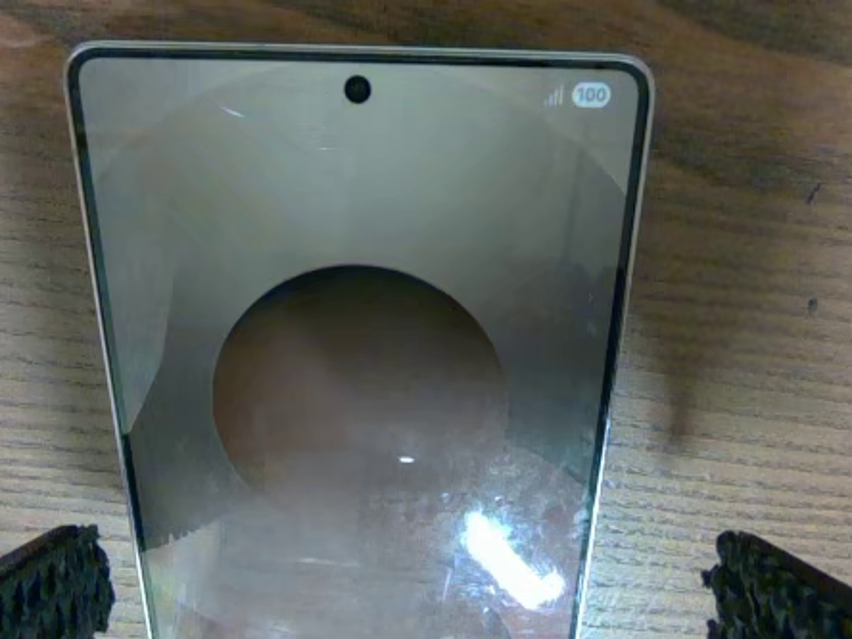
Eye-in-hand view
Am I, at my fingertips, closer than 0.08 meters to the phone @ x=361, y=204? yes
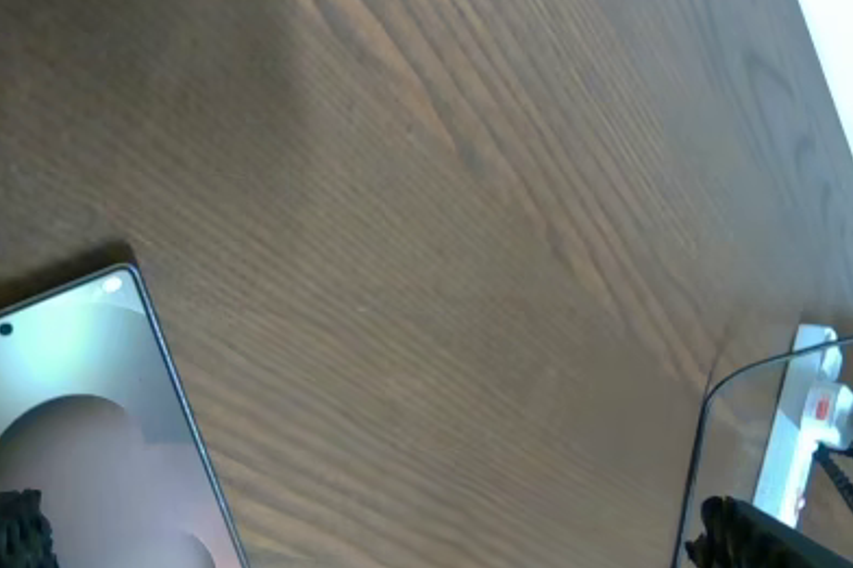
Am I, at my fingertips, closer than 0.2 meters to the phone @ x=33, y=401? yes
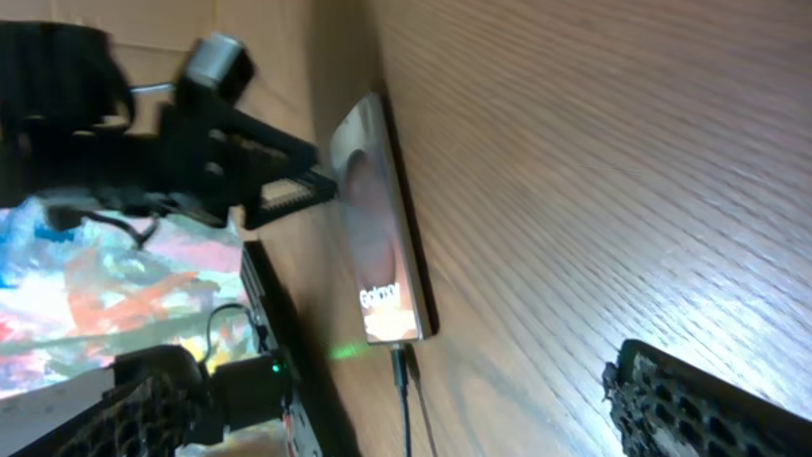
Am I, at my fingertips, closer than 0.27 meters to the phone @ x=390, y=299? yes
